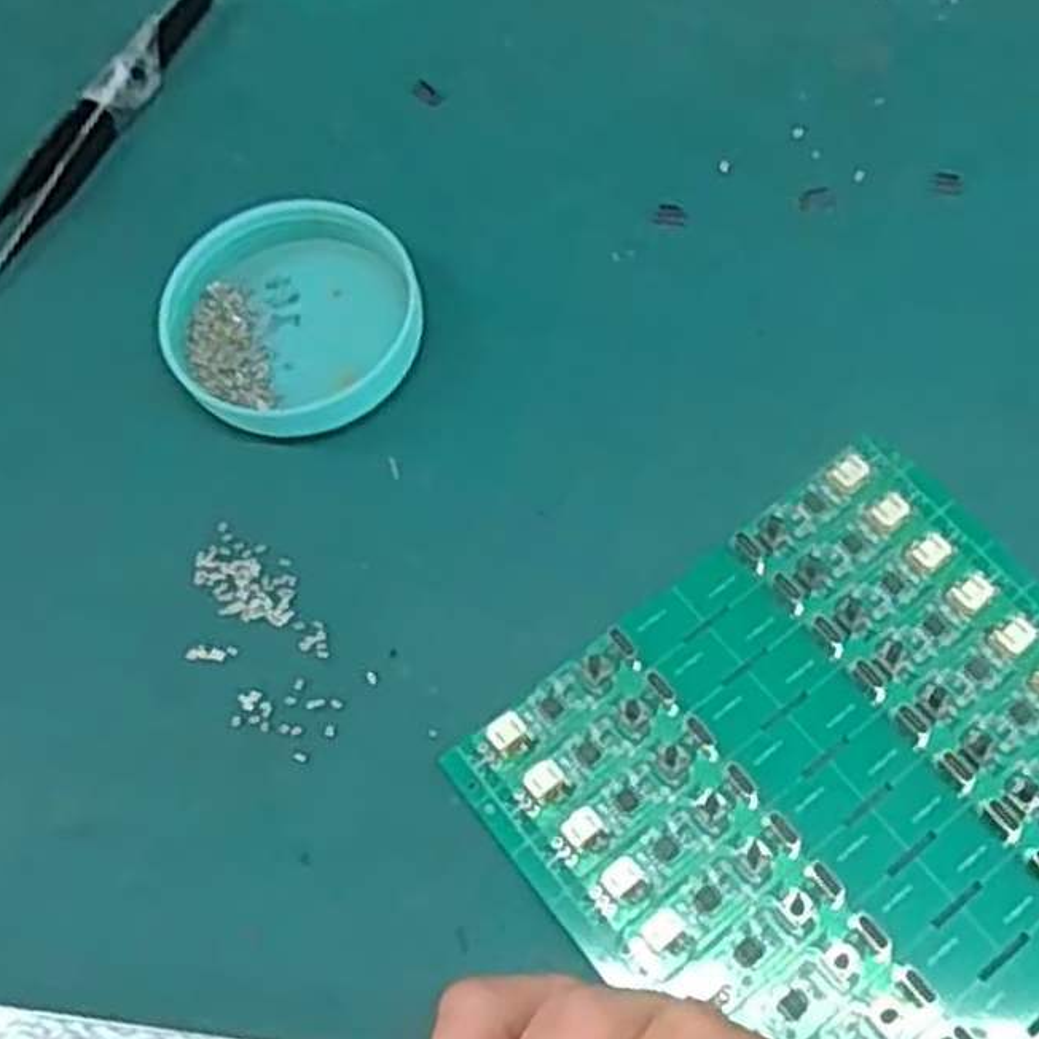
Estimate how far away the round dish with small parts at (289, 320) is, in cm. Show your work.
Edge pixels: (155, 320), (424, 320)
Actual span ≈ 7.1 cm
Span in pixels = 424 - 155 = 269 px
Focal length ≈ 1200 px
Distance from the camera = focal length × actual span / span in pixels = 1200 × 7.1 / 269 = 31.7 cm
